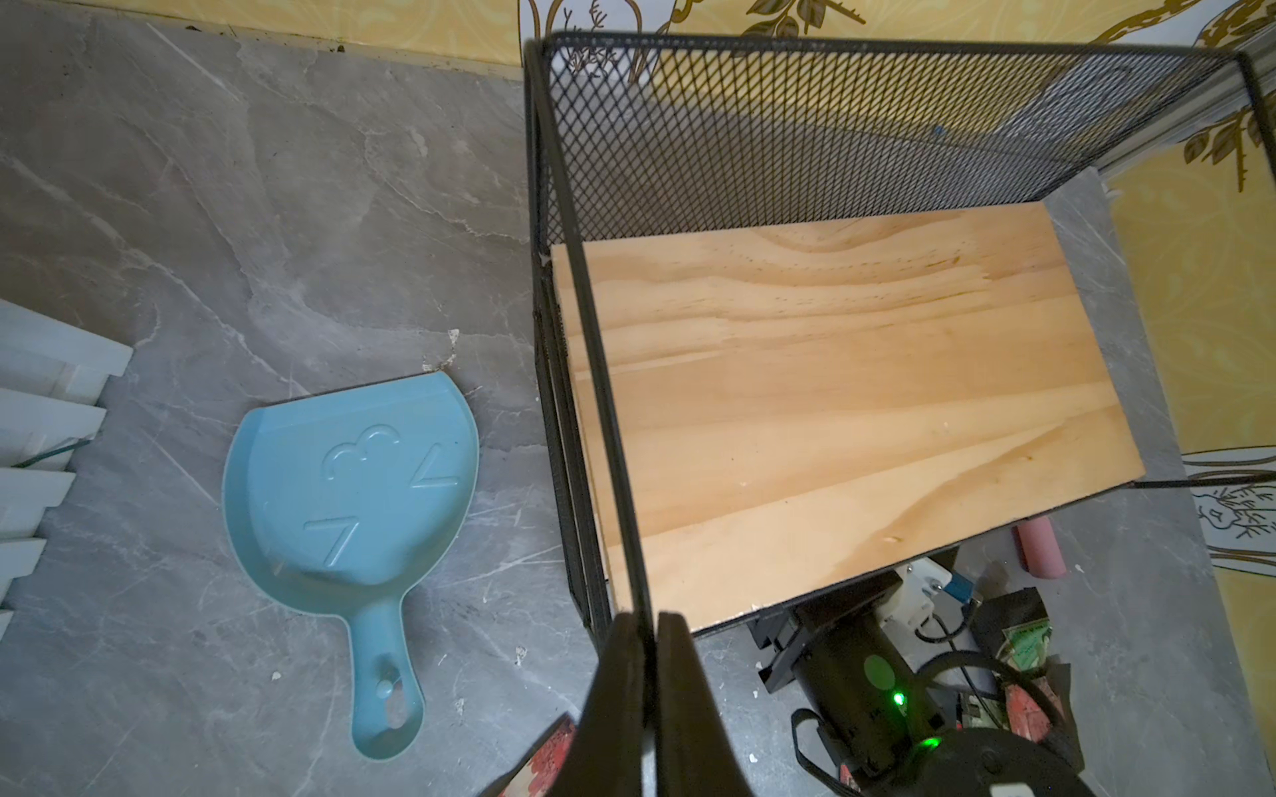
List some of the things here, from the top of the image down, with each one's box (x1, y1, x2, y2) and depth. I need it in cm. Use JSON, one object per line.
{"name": "light wooden board", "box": [552, 203, 1143, 629], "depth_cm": 19.2}
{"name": "blue plastic dustpan", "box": [223, 373, 478, 760], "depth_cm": 28.6}
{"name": "pink cylinder", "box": [1015, 516, 1067, 579], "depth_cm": 38.9}

